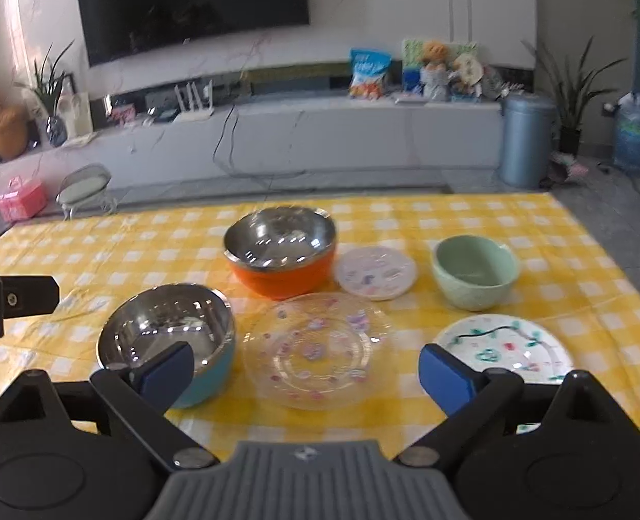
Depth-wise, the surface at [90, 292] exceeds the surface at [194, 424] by 0.16 m.
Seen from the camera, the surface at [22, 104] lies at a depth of 1.74 m.
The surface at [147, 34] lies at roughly 1.54 m from the camera.
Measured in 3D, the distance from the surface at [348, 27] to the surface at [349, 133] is 0.55 m.
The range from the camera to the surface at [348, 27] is 1.59 m.
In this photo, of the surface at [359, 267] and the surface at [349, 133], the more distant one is the surface at [349, 133].
